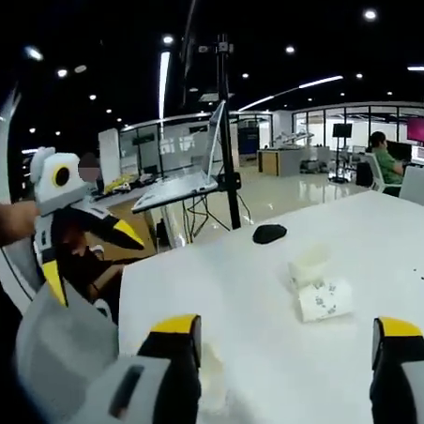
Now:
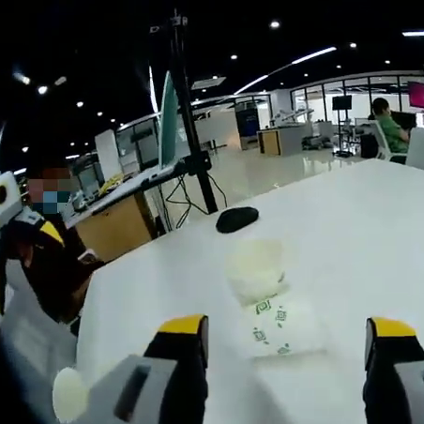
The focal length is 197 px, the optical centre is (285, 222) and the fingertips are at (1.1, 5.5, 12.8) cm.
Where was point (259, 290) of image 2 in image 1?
[312, 277]
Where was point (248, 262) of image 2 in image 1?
[307, 259]
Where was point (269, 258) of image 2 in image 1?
[321, 256]
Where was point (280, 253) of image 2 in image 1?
[327, 254]
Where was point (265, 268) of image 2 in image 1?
[320, 263]
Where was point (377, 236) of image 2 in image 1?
[379, 253]
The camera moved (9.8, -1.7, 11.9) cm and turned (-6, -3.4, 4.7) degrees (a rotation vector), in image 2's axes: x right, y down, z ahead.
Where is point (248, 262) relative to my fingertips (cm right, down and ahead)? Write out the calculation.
Match in image 1: (307, 259)
Lens distortion: small
Corrected for the turn = (307, 259) rotated by (6, 3.4, -4.7) degrees = (321, 236)
Parallax in x = 321 - 248 = 73 px
Pixels from centre = 321 - 285 = 36 px
Depth = (focal length * move right - pixels from centre * move ahead) / parallax = (197 * 9.8 - 36 * 11.9) / 73 = (1930.6 - 428.4) / 73 = 1502.2 / 73 = 20.6 cm
Right of the camera: about -4.0 cm
Down from the camera: about 4.2 cm
From the fingertips = (right, down, depth) - fingertips = (-4.0, 4.2, 20.6) - (1.1, 5.5, 12.8) = (-5.1, -1.3, 7.8) cm
If I closed now, would that point be between the fingertips? no
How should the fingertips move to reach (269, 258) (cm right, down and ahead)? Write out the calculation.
Match in image 1: (321, 256)
Lens distortion: small
Corrected for the turn = (321, 256) rotated by (6, 3.4, -4.7) degrees = (335, 232)
Parallax in x = 335 - 269 = 66 px
Pixels from centre = 335 - 285 = 50 px
Depth = (focal length * move right - pixels from centre * move ahead) / parallax = (197 * 9.8 - 50 * 11.9) / 66 = (1930.6 - 595) / 66 = 1335.6 / 66 = 20.2 cm
Right of the camera = (x - centre x) * depth / focal length = (269 - 285) * 20.2 / 197 = -1.6 cm
Down from the camera = (y - centre y) * depth / focal length = (258 - 222) * 20.2 / 197 = 3.7 cm
From the fingertips = (right, down, depth) - fingertips = (-1.6, 3.7, 20.2) - (1.1, 5.5, 12.8) = (-2.7, -1.8, 7.4) cm
If I closed now, would that point be between the fingertips? no
